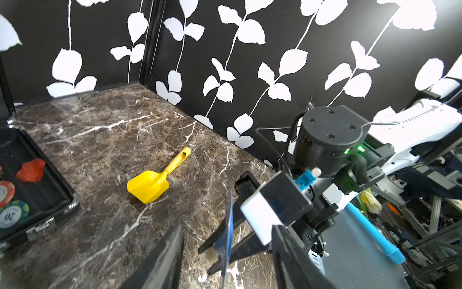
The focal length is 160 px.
distance from camera to the yellow plastic scoop located at (x=149, y=186)	36.2 cm
the yellow plastic scoop located at (x=149, y=186) left-right offset	Left: 17.2 cm
